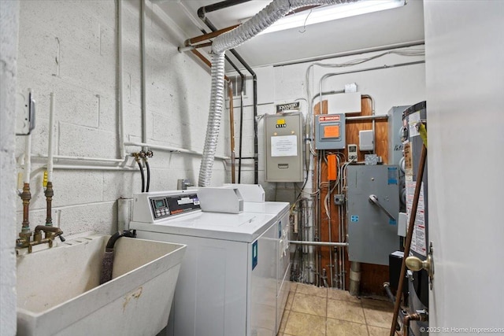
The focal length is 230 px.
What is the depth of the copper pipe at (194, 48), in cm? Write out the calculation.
Edges: (177, 50), (211, 44)
Actual span: about 32.5 cm
Span in the image = sqrt((211 - 177)^2 + (50 - 44)^2) = 35 px
Depth = focal length * actual span / span in the image = 230 * 32.5 / 35 = 213.6 cm
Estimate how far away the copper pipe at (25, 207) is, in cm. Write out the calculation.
Edges: (25, 182), (26, 232)
Actual span: about 21.4 cm
Span in the image = sqrt((26 - 25)^2 + (232 - 182)^2) = 50 px
Depth = focal length * actual span / span in the image = 230 * 21.4 / 50 = 98.4 cm
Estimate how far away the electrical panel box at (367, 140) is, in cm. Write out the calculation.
Edges: (366, 129), (366, 151)
Actual span: about 24.1 cm
Span in the image = 151 - 129 = 22 px
Depth = focal length * actual span / span in the image = 230 * 24.1 / 22 = 252.0 cm
